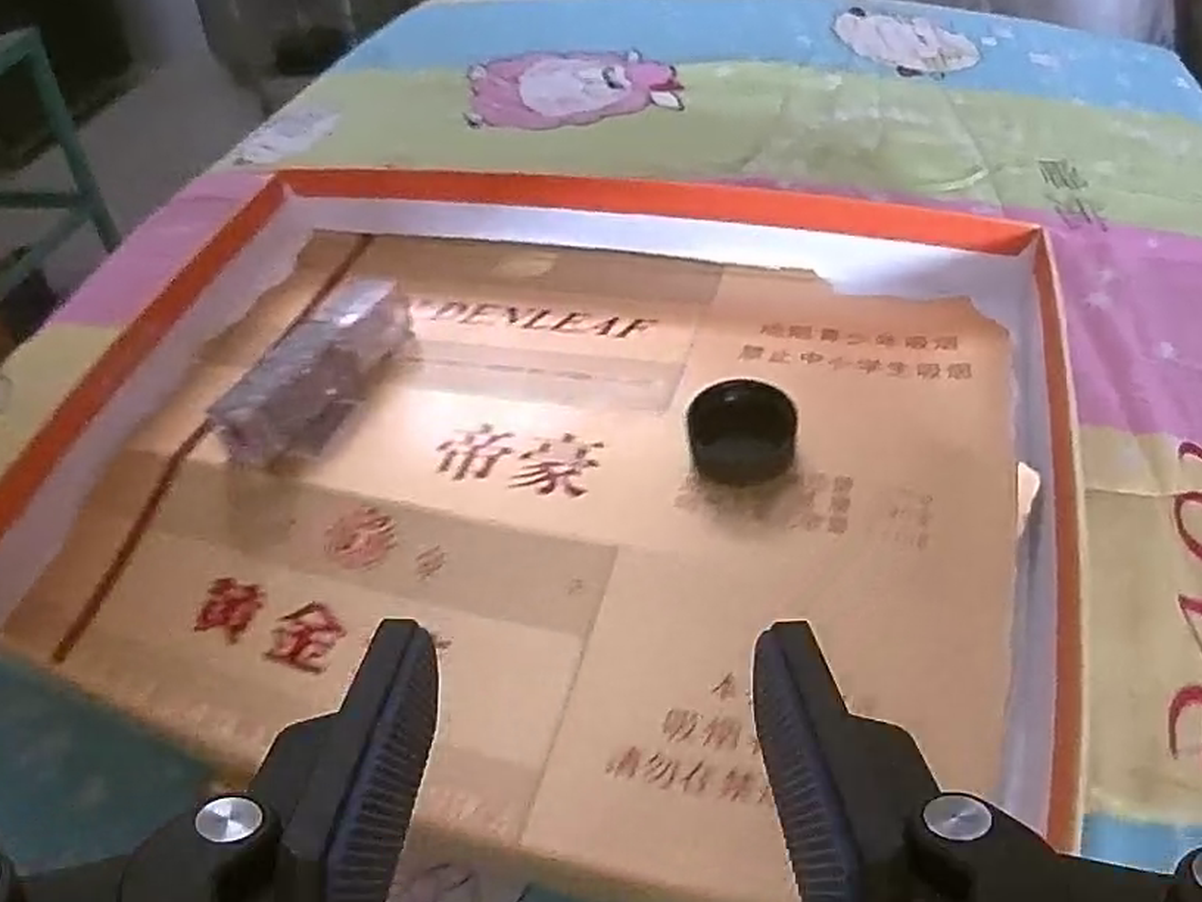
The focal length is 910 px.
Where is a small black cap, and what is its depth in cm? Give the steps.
Pixel: (737, 426)
Edges: (687, 432), (796, 432)
Span in pixels = 796 − 687 = 109 px
True span ≈ 3.0 cm
Distance = focal length × true span ÷ span in pixels = 910 × 3.0 ÷ 109 = 25.0 cm
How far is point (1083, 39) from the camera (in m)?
0.492
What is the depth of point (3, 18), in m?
1.994
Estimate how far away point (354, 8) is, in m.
1.814
